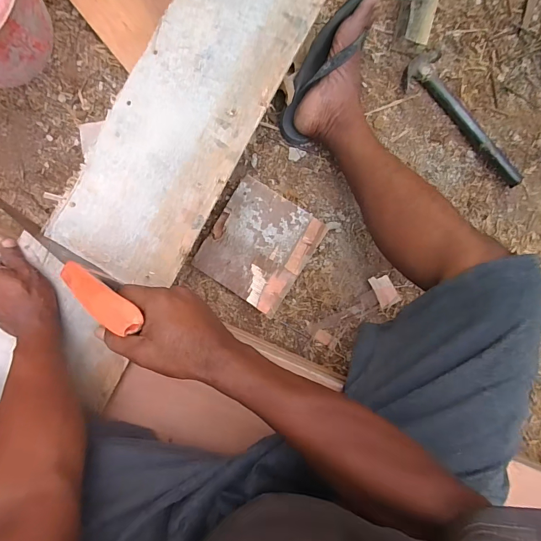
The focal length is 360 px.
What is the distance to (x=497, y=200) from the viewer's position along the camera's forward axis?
0.736 metres

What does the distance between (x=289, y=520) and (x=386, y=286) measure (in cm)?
47.8

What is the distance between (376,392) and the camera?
1.549 ft

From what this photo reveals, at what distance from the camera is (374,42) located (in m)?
0.725

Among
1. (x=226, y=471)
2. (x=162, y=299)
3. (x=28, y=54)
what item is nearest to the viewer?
(x=162, y=299)

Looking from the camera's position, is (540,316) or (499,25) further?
(499,25)

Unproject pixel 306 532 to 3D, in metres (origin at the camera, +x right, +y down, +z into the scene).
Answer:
(0.029, 0.212, 0.294)

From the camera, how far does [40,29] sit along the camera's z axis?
0.607 metres

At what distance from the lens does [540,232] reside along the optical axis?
29.61 inches

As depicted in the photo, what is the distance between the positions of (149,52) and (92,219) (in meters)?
0.241

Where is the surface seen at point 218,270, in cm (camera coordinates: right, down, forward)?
(-9.4, 0.1, 66.3)

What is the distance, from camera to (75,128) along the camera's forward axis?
0.665 m

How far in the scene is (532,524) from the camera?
236 mm

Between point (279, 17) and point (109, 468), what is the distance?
60.1 cm

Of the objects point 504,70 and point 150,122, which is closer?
point 150,122

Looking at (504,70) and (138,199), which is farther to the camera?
(504,70)

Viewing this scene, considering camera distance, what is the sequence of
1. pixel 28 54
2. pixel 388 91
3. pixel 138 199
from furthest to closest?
pixel 388 91, pixel 28 54, pixel 138 199

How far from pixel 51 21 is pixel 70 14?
0.121ft

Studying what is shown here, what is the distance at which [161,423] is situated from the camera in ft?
1.696

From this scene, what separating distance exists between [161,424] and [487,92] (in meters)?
0.864

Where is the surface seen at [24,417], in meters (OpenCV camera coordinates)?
(-0.227, 0.135, 0.334)

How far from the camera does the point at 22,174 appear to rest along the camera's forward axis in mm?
650

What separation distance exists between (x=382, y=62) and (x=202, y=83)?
0.415m
